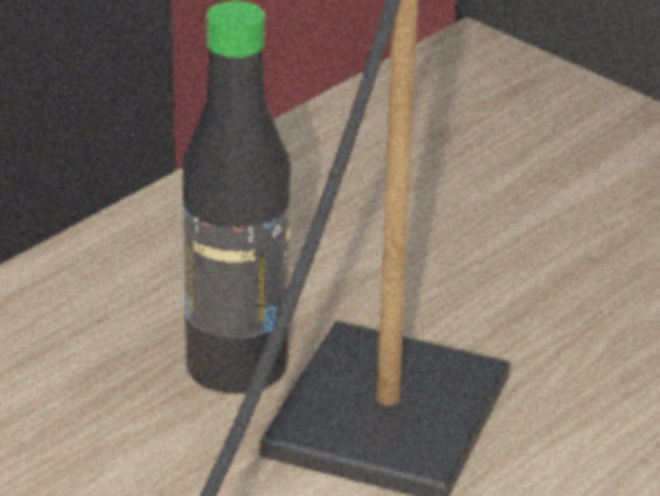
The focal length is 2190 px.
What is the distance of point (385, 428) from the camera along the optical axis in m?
1.22

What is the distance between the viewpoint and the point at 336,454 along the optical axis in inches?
47.25

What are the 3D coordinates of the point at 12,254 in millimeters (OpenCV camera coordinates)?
(-273, 5, 1896)

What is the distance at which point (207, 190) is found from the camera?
3.909 ft

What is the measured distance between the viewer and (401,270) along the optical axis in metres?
1.19

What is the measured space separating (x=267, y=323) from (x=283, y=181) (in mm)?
91

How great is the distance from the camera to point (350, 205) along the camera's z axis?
1.43m

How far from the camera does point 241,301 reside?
4.033ft

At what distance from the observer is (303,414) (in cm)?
122.8

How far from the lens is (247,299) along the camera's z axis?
4.032 ft

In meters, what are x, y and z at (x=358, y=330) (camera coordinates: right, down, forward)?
(0.017, 0.048, 1.294)

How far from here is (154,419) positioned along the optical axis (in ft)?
4.09

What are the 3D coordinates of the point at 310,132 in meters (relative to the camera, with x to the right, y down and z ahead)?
(-0.014, -0.079, 1.505)
